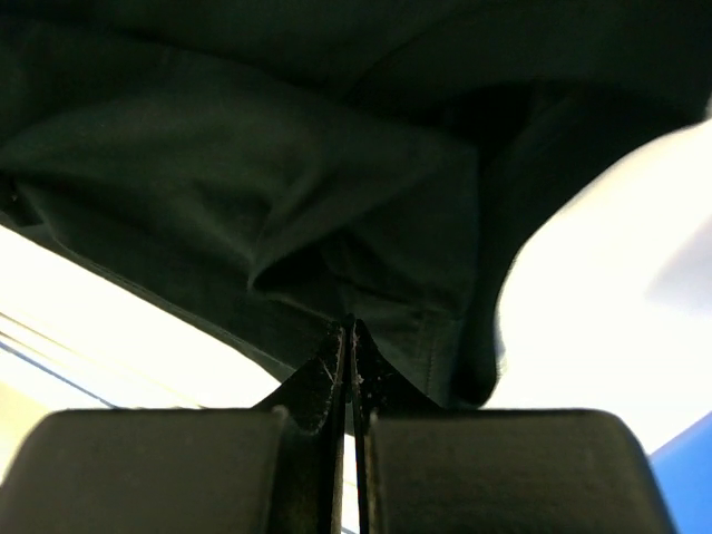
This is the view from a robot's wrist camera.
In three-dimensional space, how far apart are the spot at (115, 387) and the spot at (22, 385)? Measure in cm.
approximately 14.4 centimetres

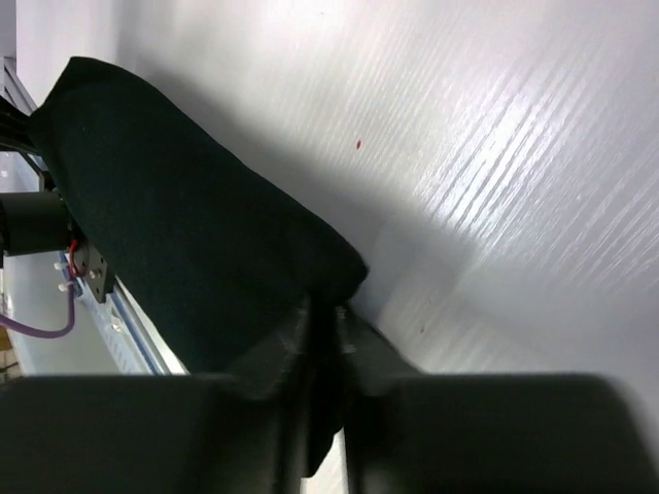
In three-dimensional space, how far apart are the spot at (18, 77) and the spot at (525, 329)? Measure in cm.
approximately 66.0 centimetres

